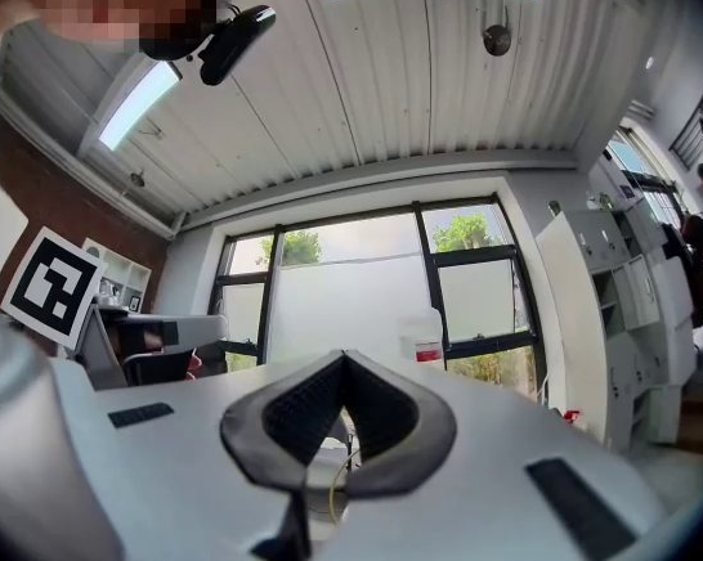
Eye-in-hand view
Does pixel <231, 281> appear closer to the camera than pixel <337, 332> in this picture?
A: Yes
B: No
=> B: No
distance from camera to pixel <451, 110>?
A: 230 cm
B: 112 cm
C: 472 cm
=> B: 112 cm
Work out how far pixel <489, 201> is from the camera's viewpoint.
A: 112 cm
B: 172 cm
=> B: 172 cm
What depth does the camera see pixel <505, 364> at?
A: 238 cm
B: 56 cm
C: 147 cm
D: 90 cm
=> C: 147 cm
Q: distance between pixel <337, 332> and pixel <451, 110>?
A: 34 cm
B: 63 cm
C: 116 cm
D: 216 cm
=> D: 216 cm
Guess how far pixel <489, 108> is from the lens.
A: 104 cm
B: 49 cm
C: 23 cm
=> A: 104 cm
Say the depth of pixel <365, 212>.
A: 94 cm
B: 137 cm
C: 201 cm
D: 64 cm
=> C: 201 cm
